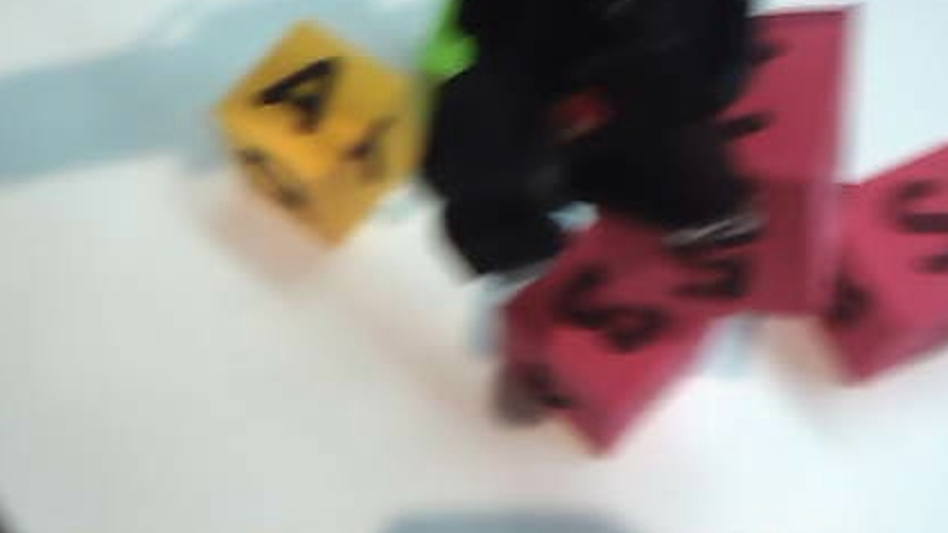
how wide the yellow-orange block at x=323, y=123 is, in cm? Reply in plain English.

6.4 cm

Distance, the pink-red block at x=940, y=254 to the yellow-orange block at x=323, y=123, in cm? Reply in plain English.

It's about 19.7 cm.

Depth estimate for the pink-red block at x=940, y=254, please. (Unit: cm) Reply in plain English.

The pink-red block at x=940, y=254 sits about 30.6 cm away.

